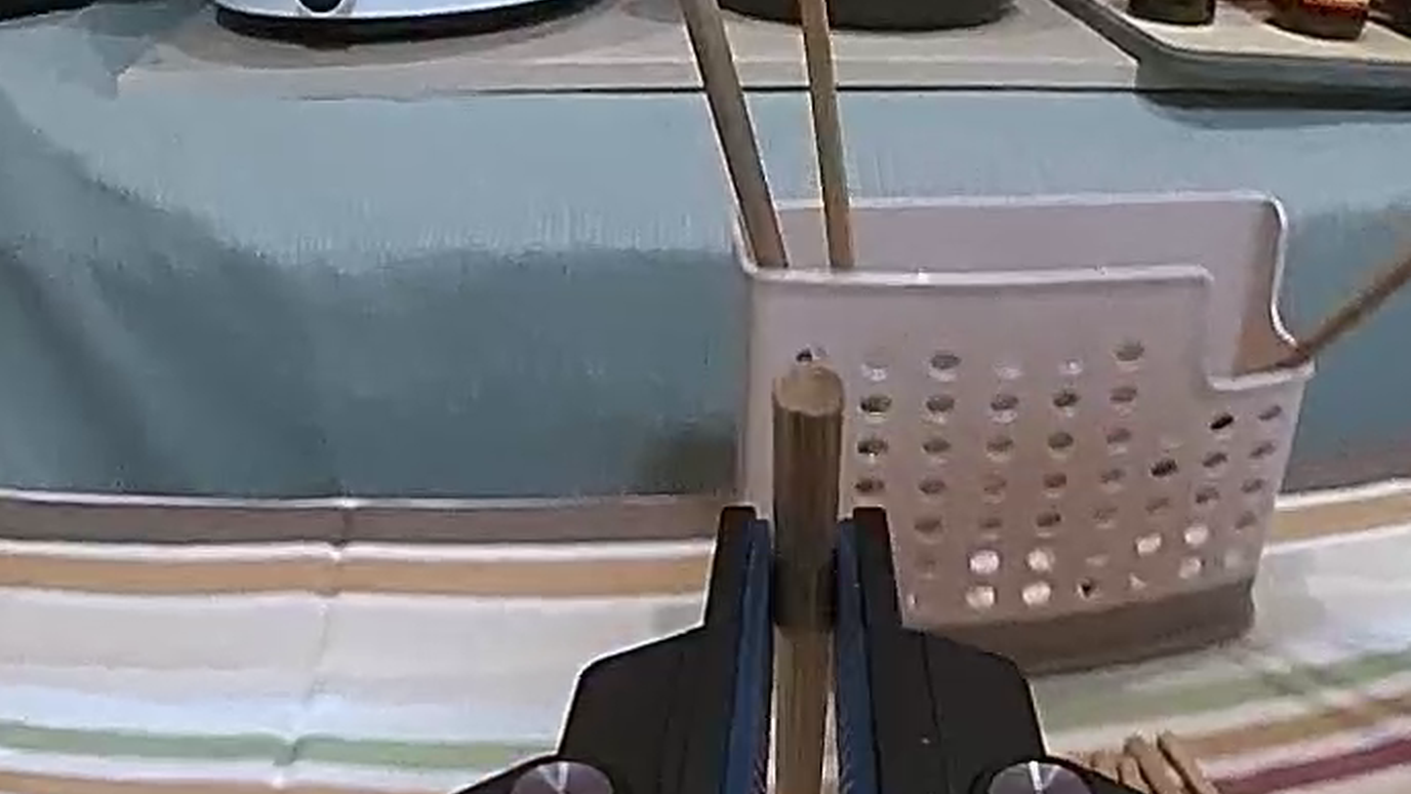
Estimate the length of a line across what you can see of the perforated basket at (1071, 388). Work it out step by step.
Actual size ≈ 13.9 cm
Edges: (1019, 201), (1027, 623)
Apparent size = sqrt((1027 - 1019)^2 + (623 - 201)^2) = 422 px
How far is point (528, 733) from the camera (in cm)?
36.8
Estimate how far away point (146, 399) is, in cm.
57.2
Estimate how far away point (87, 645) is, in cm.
37.7
